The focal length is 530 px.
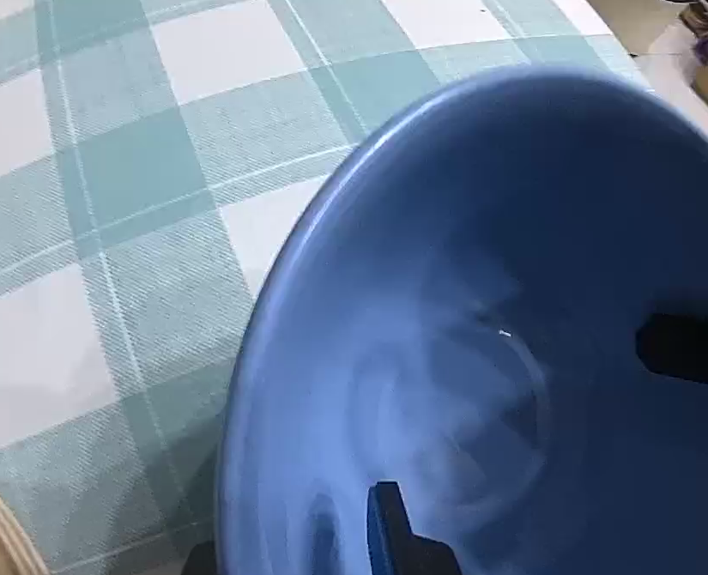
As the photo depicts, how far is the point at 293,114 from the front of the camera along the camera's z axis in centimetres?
28.1

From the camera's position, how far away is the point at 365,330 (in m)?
0.145

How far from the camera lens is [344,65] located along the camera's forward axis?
11.78 inches

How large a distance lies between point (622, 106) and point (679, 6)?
1.099 m

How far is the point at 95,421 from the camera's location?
0.689 feet

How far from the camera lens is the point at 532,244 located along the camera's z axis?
0.508 ft

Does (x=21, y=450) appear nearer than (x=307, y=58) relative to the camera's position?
Yes

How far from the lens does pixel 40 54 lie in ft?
0.905

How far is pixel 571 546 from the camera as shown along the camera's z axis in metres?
0.154

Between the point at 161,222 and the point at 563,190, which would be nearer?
the point at 563,190

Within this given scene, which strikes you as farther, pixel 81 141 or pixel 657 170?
pixel 81 141

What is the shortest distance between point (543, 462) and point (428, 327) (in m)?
0.064

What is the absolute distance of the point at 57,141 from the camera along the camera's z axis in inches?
10.05

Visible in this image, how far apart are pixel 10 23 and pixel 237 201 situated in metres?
0.237

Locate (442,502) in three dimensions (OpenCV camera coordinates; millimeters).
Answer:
(29, 68, 157)

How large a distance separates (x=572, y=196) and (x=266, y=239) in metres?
0.153

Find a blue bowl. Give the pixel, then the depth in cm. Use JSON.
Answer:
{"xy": [499, 349], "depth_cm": 16.8}

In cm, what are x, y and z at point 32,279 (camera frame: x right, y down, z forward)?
(-15.8, -0.9, 22.7)
